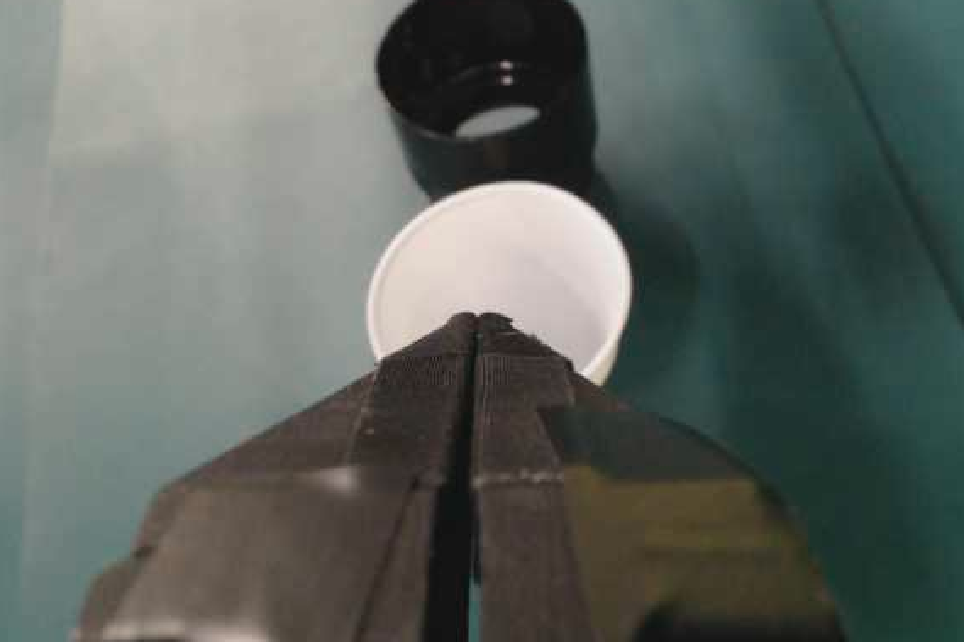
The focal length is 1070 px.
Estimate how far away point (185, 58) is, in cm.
49.1
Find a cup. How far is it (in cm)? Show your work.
Position in the image: (519, 251)
Edges: (380, 261), (630, 290)
Span in the image = sqrt((630 - 380)^2 + (290 - 261)^2) = 252 px
Actual span: about 7.8 cm
Depth = focal length * actual span / span in the image = 1070 * 7.8 / 252 = 33.1 cm
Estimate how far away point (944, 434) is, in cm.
34.1
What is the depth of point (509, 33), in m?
0.377
